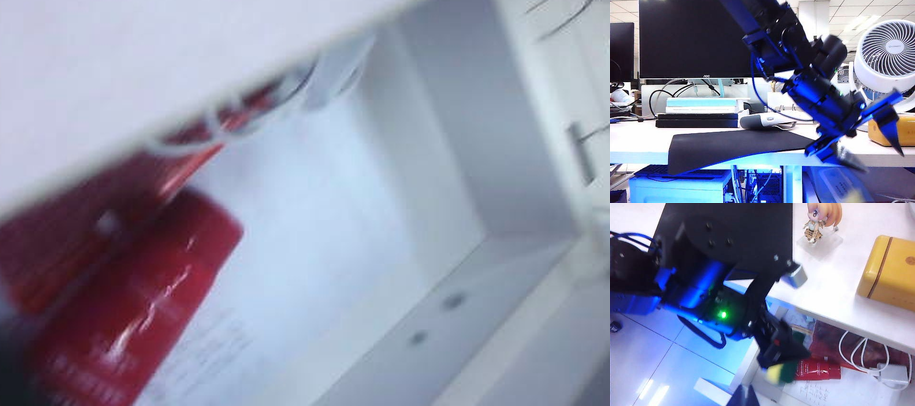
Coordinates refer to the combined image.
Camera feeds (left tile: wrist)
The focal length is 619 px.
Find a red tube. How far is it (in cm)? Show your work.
Position in the image: (130, 315)
Opposite edges: (91, 277), (178, 337)
Size in the image = √((178 − 91)² + (337 − 277)²) = 106 px
True size ≈ 3.9 cm
Distance from the camera = focal length × true size / size in the image = 619 × 3.9 / 106 = 22.8 cm
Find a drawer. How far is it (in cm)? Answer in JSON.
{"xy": [466, 320], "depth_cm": 31.7}
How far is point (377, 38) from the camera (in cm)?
33.6
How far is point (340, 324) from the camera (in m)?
0.313
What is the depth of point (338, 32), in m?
0.110
